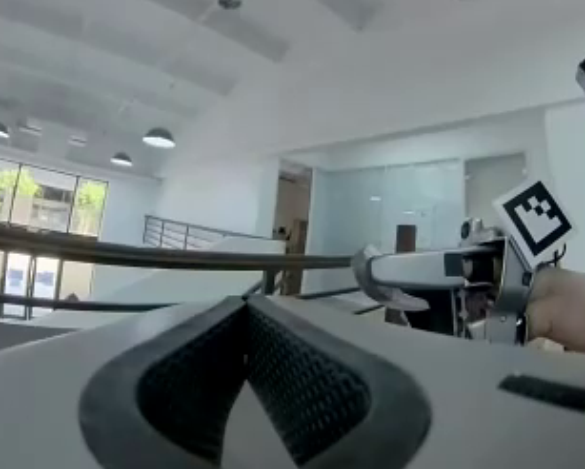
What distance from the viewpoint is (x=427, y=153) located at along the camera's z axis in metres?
4.31

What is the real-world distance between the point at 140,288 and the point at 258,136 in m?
2.83

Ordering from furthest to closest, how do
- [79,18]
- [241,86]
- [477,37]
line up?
[241,86] > [79,18] > [477,37]

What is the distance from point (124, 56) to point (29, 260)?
20.370 feet

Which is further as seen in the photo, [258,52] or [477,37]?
[258,52]

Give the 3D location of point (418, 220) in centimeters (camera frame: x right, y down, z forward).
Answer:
(203.2, -16.8, 464.6)

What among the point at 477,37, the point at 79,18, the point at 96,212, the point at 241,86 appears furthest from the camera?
the point at 96,212

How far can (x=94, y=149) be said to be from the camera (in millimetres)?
5677

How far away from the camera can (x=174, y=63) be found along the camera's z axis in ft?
12.89

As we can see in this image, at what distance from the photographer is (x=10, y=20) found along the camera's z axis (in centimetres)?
214.7

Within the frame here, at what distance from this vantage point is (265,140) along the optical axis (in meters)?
4.15

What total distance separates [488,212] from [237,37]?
4.42m

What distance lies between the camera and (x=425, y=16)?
2.46 meters

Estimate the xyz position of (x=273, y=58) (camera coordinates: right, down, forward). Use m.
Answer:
(-0.225, -2.572, 3.702)

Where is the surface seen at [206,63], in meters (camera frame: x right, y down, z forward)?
(-1.401, -2.807, 4.067)

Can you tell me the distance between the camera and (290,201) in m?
5.69

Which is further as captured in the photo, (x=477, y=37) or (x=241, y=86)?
(x=241, y=86)

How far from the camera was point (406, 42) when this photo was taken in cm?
265.8

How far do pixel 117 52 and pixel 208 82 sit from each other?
5.516 ft

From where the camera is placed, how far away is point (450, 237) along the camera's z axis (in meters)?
4.33

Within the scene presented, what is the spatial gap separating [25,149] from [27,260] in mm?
3060

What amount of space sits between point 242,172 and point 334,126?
2.10 metres

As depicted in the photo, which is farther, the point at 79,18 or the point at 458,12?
the point at 79,18
